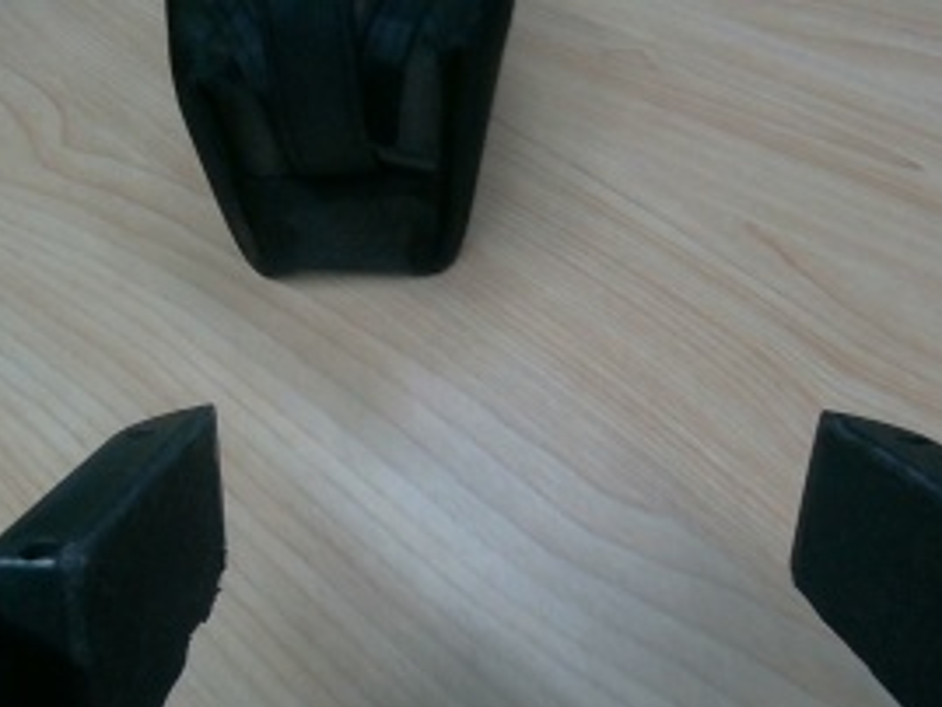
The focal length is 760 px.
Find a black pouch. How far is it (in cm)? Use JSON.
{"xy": [337, 124], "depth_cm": 16.6}
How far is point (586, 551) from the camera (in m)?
0.155
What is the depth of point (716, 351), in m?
0.186
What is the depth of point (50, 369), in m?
0.191
